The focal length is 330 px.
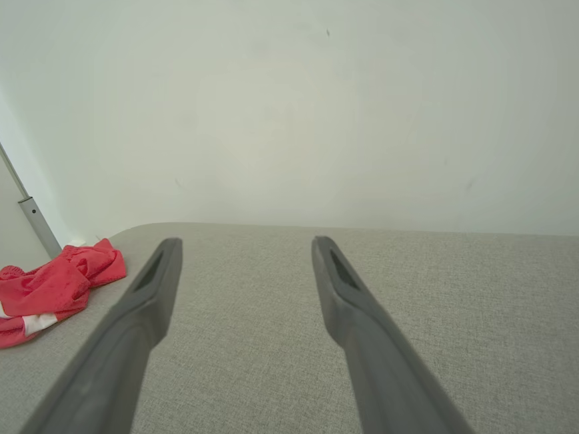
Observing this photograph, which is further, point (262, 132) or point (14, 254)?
point (14, 254)

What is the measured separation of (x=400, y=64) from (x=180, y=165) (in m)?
0.46

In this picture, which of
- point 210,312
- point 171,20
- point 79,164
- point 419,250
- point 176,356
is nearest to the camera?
point 176,356

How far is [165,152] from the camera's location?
684mm

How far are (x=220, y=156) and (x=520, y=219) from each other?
0.49 m

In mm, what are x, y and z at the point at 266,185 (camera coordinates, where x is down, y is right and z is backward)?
(-60, -42, -611)

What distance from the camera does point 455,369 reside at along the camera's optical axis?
0.21 m

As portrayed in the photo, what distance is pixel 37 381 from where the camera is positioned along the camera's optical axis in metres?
0.27

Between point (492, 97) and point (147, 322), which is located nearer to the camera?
point (147, 322)

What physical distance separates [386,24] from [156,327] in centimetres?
47.2

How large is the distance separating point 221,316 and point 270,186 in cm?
35.3

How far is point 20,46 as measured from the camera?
731 mm

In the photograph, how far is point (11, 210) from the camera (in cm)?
87.7

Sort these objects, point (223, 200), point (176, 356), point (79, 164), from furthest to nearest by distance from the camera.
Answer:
point (79, 164)
point (223, 200)
point (176, 356)

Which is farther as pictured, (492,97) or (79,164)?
(79,164)

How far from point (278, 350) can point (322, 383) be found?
0.04 meters

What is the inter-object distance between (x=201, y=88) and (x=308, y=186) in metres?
0.26

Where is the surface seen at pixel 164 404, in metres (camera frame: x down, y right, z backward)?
(0.131, -0.087, -0.222)

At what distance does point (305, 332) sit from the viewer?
0.844ft

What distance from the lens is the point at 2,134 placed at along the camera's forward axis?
84.3 cm

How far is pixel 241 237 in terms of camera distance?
0.45m

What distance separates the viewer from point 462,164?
0.47 metres

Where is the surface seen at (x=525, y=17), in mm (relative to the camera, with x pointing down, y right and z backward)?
(-222, 262, -372)
